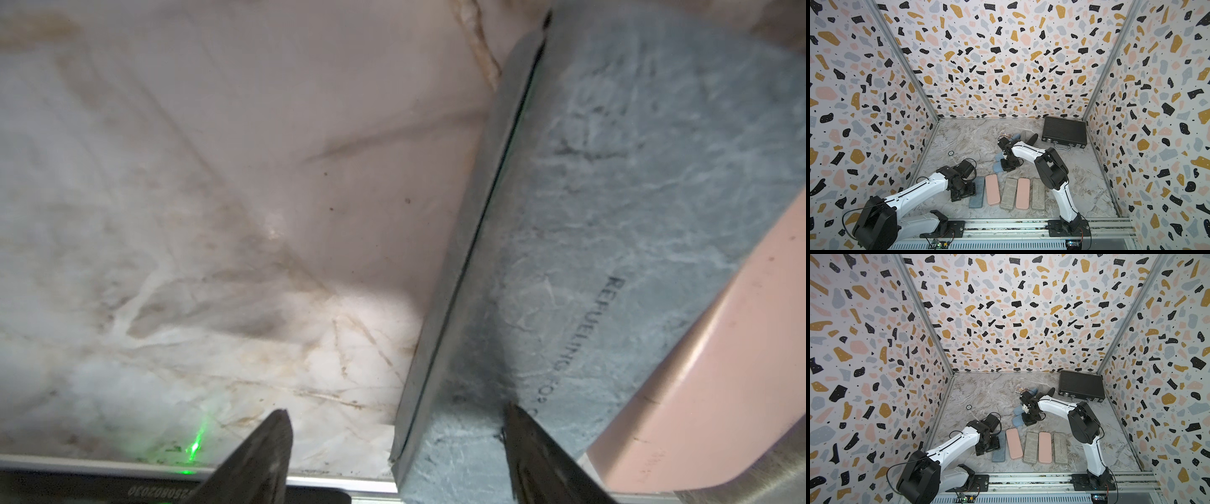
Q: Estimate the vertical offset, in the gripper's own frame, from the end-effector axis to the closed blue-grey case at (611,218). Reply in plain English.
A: The closed blue-grey case at (611,218) is 6.7 centimeters up.
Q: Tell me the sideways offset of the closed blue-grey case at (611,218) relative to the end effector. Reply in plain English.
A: Around 4.9 centimeters right.
